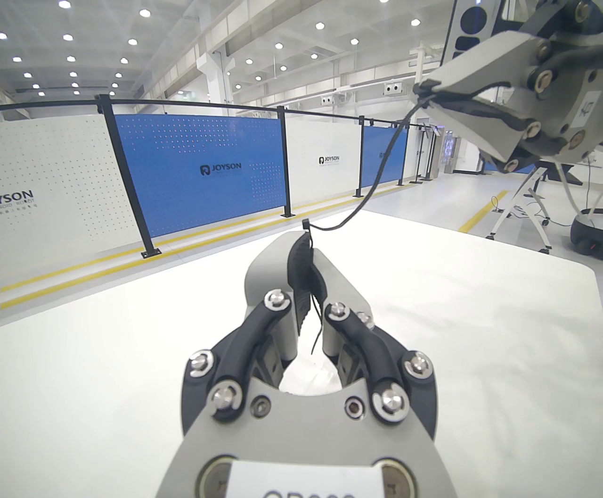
Q1. Estimate how far from the lens the point at 434,245 is. Round it. Tell me briefly.
A1. Maybe 50 centimeters.

Q2. How far into the scene is the point at 225,278, counting from the camera? Round it. Tell me briefly.
A2. Roughly 40 centimeters from the viewpoint.

Q3. What depth does the camera see the point at 373,230 at? Round it. Tell me briefly.
A3. Approximately 59 centimeters.

Q4. The point at 345,175 vs the point at 257,74: is the first one farther from the camera? Yes or no?
A4. no

Q5. Give me the direct distance from the point at 225,278 to the point at 100,35. Round it. Tell me briefly.
A5. Straight line: 571 centimeters.

Q6. Depth estimate for the point at 100,35, please. Round it. Tell me briefly.
A6. Around 331 centimeters.

Q7. How distant is the point at 434,245 from the point at 67,113? Round it. Tell me briefly.
A7. Somewhere around 231 centimeters.

